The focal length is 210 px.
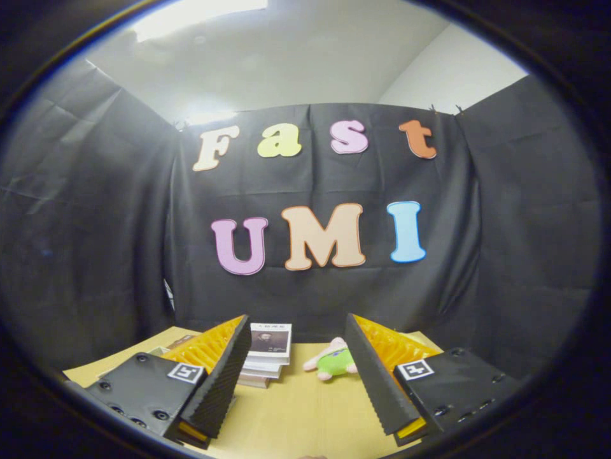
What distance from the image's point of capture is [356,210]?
96.1 centimetres

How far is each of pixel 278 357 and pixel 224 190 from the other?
0.941 metres

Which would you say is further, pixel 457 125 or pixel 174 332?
pixel 457 125

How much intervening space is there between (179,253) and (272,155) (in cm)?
80.6

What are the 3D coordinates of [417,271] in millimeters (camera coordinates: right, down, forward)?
(533, 221, 870)

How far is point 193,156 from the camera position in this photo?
3.651ft

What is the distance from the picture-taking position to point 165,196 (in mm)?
1040

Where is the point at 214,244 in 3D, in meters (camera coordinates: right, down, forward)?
(-0.478, 0.087, 1.027)

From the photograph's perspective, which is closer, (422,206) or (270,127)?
(422,206)

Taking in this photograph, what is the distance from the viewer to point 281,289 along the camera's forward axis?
95.7cm

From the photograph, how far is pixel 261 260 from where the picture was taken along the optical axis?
0.986 meters

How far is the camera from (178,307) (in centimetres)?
95.5

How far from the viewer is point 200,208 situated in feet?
3.446

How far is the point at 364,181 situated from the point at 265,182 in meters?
0.496

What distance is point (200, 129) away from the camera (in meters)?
1.145

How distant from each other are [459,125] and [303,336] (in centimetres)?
173.6

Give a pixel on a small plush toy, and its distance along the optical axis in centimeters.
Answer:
(332, 363), 47.3 centimeters

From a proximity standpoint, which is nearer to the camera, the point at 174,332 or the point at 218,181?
the point at 174,332
